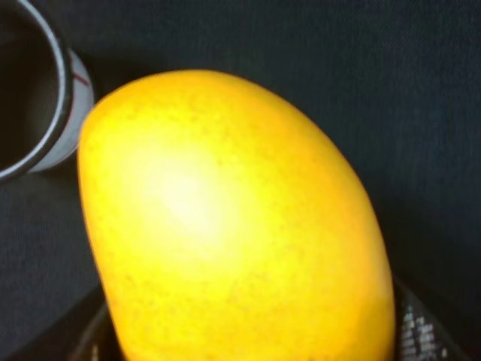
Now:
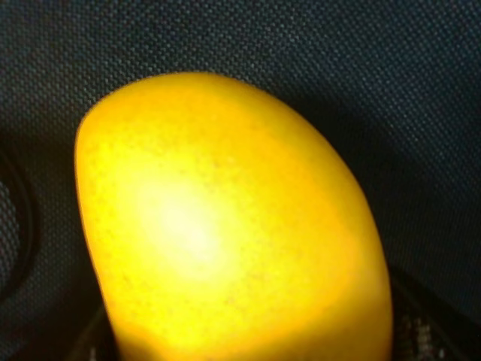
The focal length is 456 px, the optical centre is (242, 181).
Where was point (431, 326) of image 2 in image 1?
on the gripper
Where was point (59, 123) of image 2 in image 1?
[118, 49]
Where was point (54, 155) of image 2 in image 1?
[115, 67]
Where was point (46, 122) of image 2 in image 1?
[111, 49]
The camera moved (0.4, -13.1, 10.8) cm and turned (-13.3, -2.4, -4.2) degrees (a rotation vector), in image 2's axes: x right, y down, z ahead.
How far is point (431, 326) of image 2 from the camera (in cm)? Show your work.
Match in image 1: it moves with the camera, so can't triangulate
Estimated depth: about 8.8 cm
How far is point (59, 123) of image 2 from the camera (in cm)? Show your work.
Match in image 1: (118, 49)
Lens distortion: small
Without the rotation = (118, 49) rotated by (13.3, 2.4, 4.2) degrees = (142, -83)
Shift in y = -83 - 123 = -206 px
Pixels from centre = -83 - 181 = -264 px
Depth = (focal length * move down - pixels from centre * move ahead) / shift = (456 * (-13.1) - (-264) * 10.8) / (-206) = (-5973.6 - (-2851.2)) / (-206) = -3122.4 / (-206) = 15.2 cm
